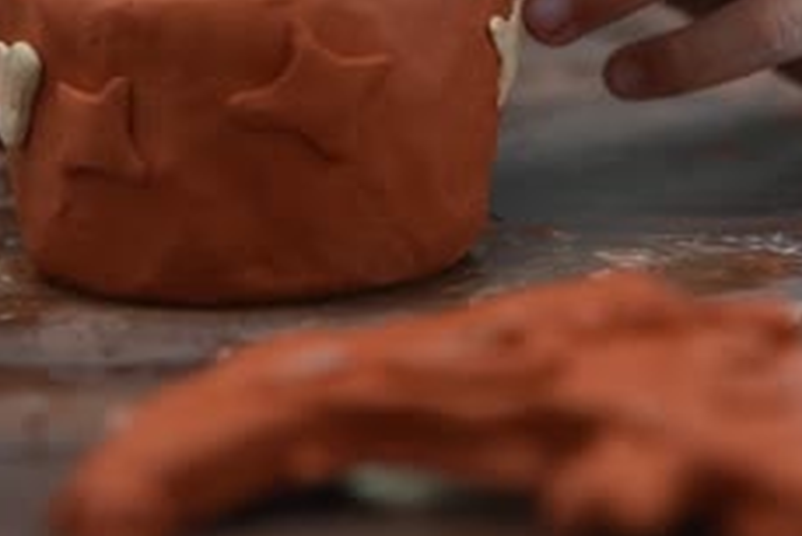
> Find the depth of the orange clay pot. In metres, please. Just the number.
0.491
> What's the camera's distance to the surface at (250, 394) (metres)? Just the number.
0.429
> Please determine how far apart the orange clay pot at (246, 113) and the surface at (145, 222) are. In metres, please. Just the number.
0.024
> the depth at the surface at (57, 425) (metres)? Just the number.
0.457
> What's the as-the-crow-flies distance from the surface at (439, 124) to the surface at (57, 425) (metres)? Just the number.
0.079
> What's the depth to the surface at (439, 124) (metres)? Just the number.
0.505
> Estimate how far from the lens the surface at (145, 222) is. In metres, please. Just the number.
0.500
